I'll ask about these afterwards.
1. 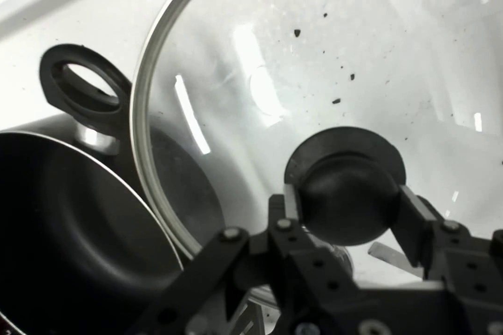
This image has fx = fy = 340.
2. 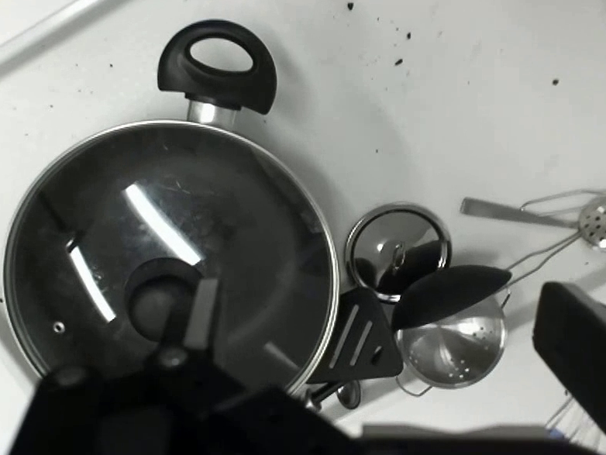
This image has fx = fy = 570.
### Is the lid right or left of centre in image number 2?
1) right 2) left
2)

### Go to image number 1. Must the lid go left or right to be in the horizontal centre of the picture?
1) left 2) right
1)

